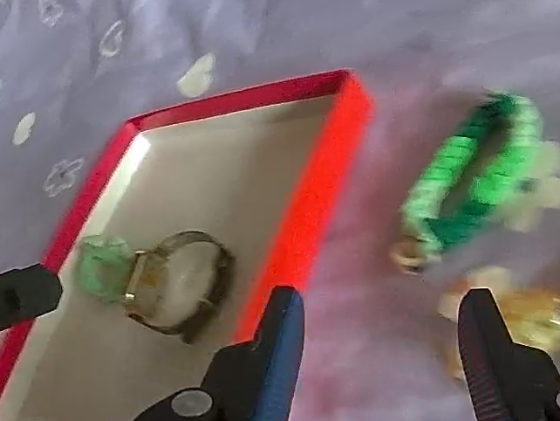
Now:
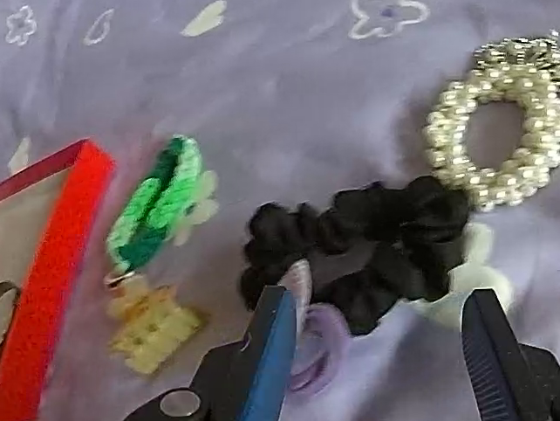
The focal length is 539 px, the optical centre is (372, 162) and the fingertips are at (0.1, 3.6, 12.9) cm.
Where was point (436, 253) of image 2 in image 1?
out of view
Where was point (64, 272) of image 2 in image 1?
[311, 234]
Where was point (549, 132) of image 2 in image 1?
out of view
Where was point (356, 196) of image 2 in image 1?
out of view
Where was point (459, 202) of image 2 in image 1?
out of view
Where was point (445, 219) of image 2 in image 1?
out of view
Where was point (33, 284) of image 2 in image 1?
[281, 244]
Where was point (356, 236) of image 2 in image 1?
out of view
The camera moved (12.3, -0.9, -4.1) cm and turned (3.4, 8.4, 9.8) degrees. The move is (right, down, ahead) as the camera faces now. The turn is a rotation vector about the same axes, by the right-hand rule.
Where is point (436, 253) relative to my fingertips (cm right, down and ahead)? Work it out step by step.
Match in image 1: out of view, so can't triangulate
Depth by eye ≈ 16.0 cm
Right of the camera = (x - centre x) × depth / focal length = (436 - 372) × 16.0 / 539 = 1.9 cm
Down from the camera = (y - centre y) × depth / focal length = (253 - 162) × 16.0 / 539 = 2.7 cm
From the fingertips = (right, down, depth) - fingertips = (1.9, 2.7, 16.0) - (0.1, 3.6, 12.9) = (1.8, -0.9, 3.1) cm
Between the fingers? no
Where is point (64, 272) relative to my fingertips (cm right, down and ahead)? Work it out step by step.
Match in image 1: (311, 234)
Lens distortion: too large to triangulate
Depth by eye ≈ 26.7 cm
Right of the camera ≈ -17.5 cm
Down from the camera ≈ 6.2 cm
From the fingertips = (right, down, depth) - fingertips = (-17.5, 6.2, 26.7) - (0.1, 3.6, 12.9) = (-17.6, 2.6, 13.8) cm
Between the fingers? no
